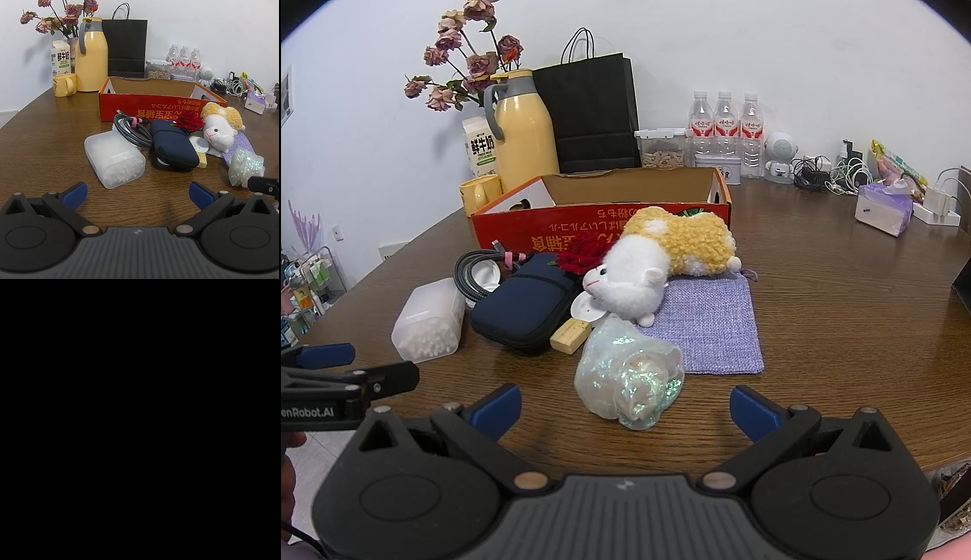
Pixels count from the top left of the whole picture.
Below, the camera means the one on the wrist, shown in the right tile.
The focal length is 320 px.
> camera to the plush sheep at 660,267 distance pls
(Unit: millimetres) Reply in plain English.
Roughly 243 mm from the viewpoint.
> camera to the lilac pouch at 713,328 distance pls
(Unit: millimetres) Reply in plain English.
Roughly 245 mm from the viewpoint.
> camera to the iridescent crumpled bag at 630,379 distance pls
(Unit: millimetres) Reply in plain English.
Roughly 164 mm from the viewpoint.
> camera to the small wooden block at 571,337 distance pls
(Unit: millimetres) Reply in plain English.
Roughly 252 mm from the viewpoint.
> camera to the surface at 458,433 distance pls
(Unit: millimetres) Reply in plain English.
Roughly 69 mm from the viewpoint.
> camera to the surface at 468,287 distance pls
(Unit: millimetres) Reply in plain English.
Roughly 292 mm from the viewpoint.
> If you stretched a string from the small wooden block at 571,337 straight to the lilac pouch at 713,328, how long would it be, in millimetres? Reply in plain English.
About 112 mm apart.
